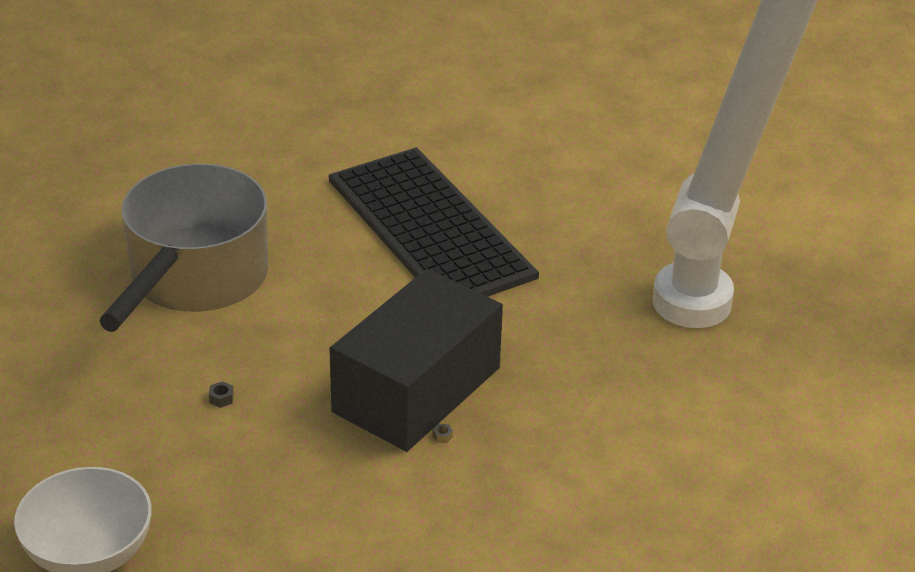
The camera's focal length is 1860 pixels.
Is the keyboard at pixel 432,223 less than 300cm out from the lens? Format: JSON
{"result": true}

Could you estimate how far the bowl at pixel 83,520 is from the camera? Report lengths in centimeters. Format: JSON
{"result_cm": 191}

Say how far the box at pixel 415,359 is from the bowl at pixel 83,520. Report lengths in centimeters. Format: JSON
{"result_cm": 38}

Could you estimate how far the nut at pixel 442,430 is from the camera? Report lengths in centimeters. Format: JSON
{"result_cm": 203}

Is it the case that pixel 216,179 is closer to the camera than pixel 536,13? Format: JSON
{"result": true}

